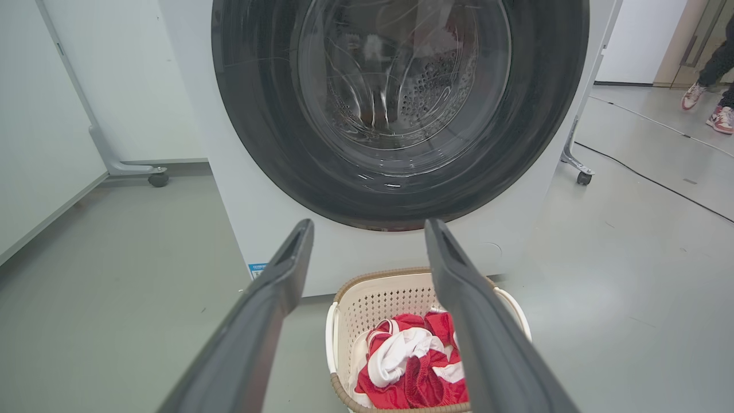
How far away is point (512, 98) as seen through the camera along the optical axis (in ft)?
1.405

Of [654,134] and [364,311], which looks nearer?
[364,311]

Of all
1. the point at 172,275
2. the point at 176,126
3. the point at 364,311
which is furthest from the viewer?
the point at 176,126

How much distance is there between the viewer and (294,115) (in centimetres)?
39.8

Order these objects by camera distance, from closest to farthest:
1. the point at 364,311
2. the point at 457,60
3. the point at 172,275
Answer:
the point at 457,60 → the point at 364,311 → the point at 172,275

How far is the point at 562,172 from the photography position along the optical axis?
1.219 m

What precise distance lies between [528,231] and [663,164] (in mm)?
1311

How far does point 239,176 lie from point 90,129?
109.7cm

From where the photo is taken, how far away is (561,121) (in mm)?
421

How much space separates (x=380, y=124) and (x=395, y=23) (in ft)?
0.477

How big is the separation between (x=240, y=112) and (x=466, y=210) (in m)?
0.387

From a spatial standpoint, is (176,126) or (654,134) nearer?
(176,126)

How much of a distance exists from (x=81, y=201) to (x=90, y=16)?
2.222ft

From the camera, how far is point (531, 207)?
0.544m

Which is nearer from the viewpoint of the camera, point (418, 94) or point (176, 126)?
point (418, 94)

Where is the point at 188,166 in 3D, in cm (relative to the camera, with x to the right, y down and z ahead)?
(-80.8, -24.3, 123.5)

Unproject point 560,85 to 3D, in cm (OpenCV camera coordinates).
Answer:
(28.0, -19.6, 39.6)

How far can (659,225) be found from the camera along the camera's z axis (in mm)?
913

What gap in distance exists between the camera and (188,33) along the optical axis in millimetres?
339

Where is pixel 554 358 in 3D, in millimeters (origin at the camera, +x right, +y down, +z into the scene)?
(371, 276, 542)

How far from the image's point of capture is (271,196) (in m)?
0.478

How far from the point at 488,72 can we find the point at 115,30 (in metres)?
1.197

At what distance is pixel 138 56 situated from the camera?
93.1 centimetres
